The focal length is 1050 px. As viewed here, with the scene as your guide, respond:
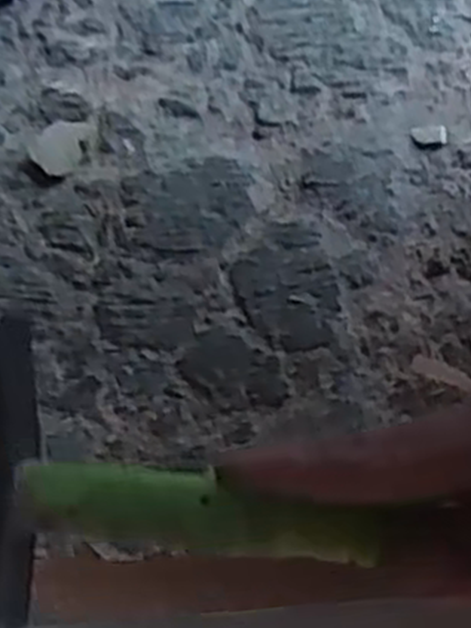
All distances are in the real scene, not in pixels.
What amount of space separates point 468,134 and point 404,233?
0.245 feet

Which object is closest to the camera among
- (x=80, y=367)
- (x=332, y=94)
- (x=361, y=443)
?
(x=361, y=443)

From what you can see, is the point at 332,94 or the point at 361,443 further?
the point at 332,94

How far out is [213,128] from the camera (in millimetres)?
627

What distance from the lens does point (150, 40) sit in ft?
2.133

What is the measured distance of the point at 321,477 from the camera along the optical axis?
0.275 m

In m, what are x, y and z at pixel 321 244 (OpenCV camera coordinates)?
(0.047, -0.037, 0.584)

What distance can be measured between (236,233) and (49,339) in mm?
115

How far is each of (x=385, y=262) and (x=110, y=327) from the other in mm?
151

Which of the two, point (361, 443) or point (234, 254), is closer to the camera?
point (361, 443)

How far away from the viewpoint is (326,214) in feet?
1.949

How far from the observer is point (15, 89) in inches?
25.45

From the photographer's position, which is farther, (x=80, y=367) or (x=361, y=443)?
(x=80, y=367)

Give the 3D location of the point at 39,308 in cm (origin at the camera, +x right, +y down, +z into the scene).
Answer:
(-10.3, -0.1, 58.2)

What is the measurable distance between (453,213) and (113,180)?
189 mm

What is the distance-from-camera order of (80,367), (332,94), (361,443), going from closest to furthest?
(361,443) → (80,367) → (332,94)

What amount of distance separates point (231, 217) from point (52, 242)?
0.097 m

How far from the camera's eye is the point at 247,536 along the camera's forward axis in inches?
11.33

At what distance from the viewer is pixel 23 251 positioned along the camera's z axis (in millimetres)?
596

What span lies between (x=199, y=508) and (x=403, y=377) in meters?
0.278

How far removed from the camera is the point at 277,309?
0.567m

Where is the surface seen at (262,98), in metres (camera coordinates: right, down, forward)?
(0.017, -0.120, 0.632)

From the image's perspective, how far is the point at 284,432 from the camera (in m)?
0.541
